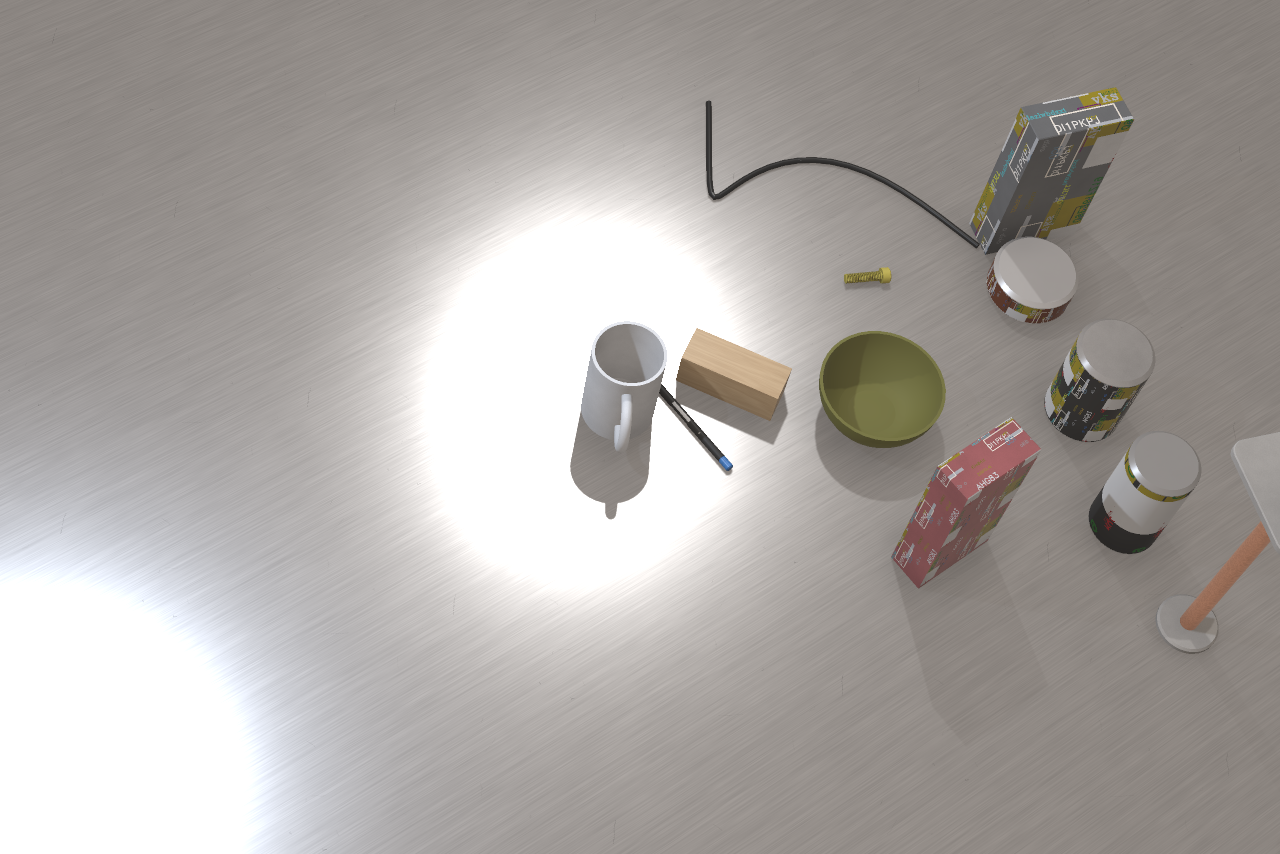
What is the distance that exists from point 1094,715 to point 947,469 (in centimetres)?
27.8

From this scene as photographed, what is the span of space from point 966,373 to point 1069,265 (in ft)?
0.509

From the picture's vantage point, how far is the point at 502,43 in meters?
2.096

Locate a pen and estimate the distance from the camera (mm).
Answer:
(695, 428), 1885 mm

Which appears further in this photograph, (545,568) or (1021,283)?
(1021,283)

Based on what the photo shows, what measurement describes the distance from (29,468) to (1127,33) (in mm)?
1233

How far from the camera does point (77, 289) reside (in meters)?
1.888

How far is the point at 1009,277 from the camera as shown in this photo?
198.1cm

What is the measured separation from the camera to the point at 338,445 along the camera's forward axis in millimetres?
1839

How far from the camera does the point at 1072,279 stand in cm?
198.9

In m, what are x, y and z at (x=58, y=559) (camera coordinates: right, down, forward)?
(-0.499, 0.114, 1.751)

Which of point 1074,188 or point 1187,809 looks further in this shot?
point 1074,188

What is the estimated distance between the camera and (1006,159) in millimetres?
1944

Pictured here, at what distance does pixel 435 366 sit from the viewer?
189.3 cm

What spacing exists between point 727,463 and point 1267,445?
0.482 meters

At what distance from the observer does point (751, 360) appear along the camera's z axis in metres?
1.890

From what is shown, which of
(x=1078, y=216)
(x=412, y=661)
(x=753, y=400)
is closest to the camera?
(x=412, y=661)

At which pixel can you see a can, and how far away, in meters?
(1032, 280), 1.983 meters

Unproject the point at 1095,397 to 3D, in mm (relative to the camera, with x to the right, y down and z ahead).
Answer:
(417, -27, 1868)
